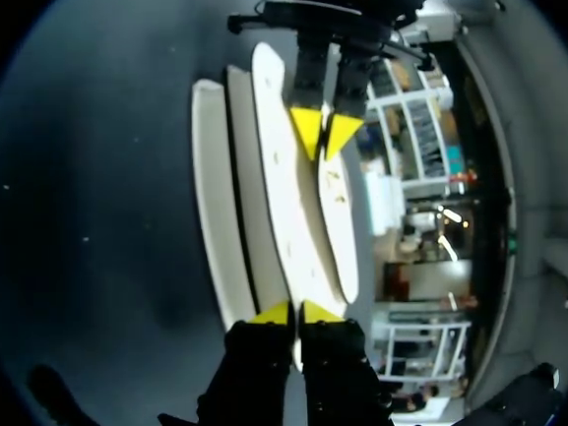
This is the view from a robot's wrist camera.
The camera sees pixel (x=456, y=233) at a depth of 312.1 centimeters.
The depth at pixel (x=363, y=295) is 40.0 centimeters.
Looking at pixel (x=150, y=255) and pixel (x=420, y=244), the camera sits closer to pixel (x=150, y=255).
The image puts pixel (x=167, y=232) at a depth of 10.1 centimeters.
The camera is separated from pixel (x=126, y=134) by 8.2 centimeters.
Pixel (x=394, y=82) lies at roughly 224.1 centimeters from the camera.
